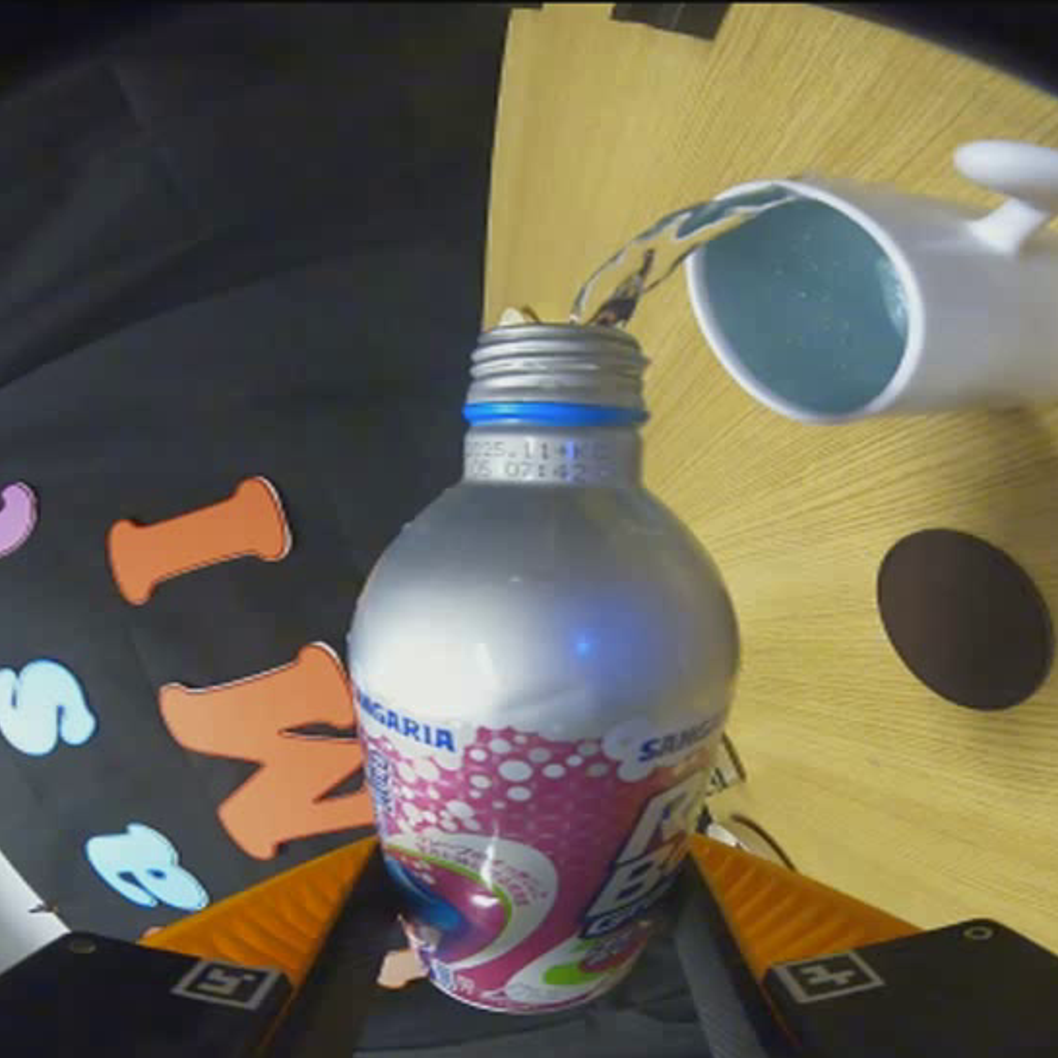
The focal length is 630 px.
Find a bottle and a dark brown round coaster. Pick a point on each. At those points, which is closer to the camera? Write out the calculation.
Bottle: at (539, 642), depth ≈ 8.3 cm
Dark brown round coaster: at (962, 603), depth ≈ 17.1 cm
Comparison: 8.3 < 17.1
Closer: bottle
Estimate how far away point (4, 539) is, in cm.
60.7
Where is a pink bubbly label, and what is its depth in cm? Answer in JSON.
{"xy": [531, 822], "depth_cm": 9.2}
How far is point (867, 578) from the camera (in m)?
0.217
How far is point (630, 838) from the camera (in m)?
0.097
